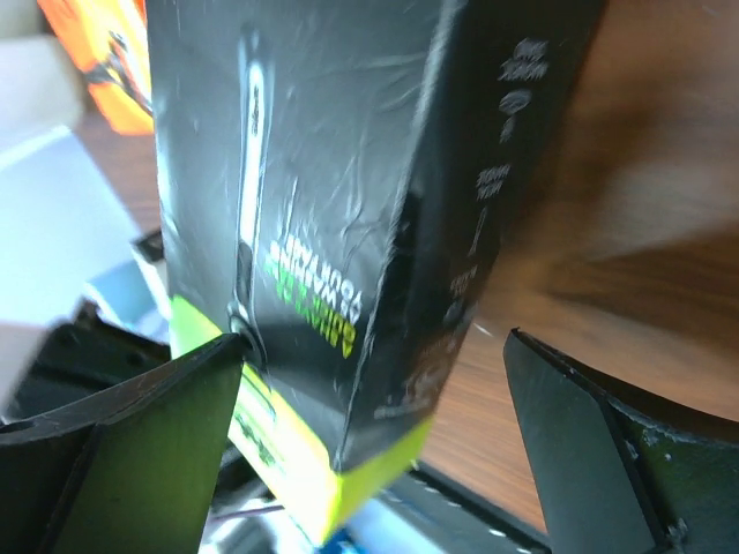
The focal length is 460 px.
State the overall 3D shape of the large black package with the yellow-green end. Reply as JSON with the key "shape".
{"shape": "rectangular box"}
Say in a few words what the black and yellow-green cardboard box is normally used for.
Packaging and storing a product
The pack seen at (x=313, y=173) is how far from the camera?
100 millimetres
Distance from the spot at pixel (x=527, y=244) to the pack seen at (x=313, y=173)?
86 millimetres
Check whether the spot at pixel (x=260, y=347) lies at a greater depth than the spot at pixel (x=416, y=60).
Yes
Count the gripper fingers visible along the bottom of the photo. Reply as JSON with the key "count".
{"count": 2}
